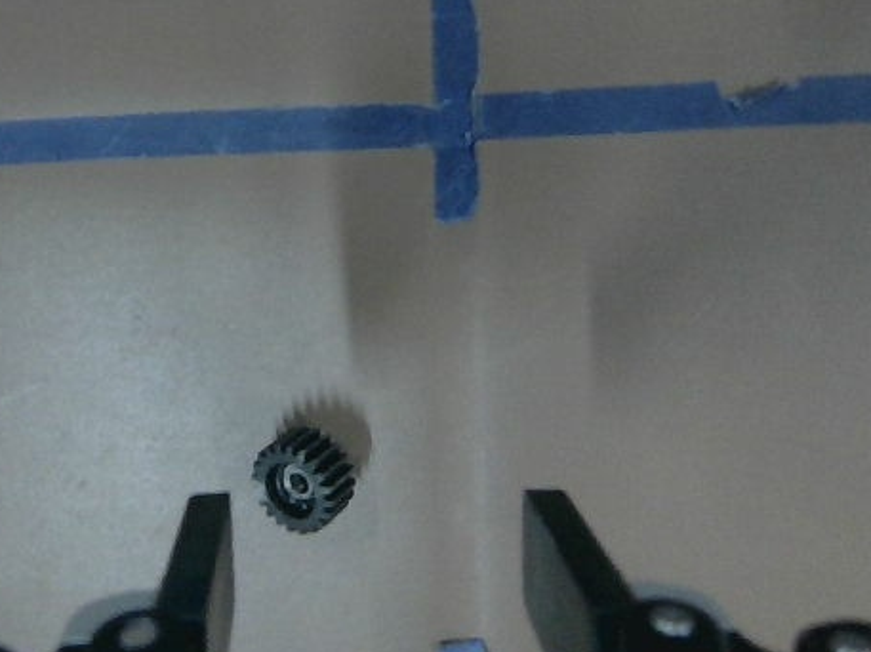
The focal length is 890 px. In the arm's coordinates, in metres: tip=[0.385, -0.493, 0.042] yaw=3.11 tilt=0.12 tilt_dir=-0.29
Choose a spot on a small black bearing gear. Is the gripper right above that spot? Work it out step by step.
Small black bearing gear: at (309, 483)
Going straight down, the gripper lands at: (385, 451)
Gap right in the image ≈ -0.017 m
Gap up in the image ≈ -0.006 m
Image right, in the arm's axes = (cos(yaw), sin(yaw)) = (cos(3.11), sin(3.11)) = (-1.000, 0.032)
Image up, in the arm's axes = (-sin(yaw), cos(yaw)) = (-0.032, -1.000)
Move = gap right × image right + gap up × image up = -0.017 × (-1.000, 0.032) + (-0.006) × (-0.032, -1.000) = (0.017, 0.005) m
Target = tip + move = (0.385, -0.493) + (0.017, 0.005) = (0.402, -0.488) m
Length of the move = √(0.017² + 0.005²) = 0.018 m
Lined up (within 0.02 m)? 0.018 < 0.02, so yes
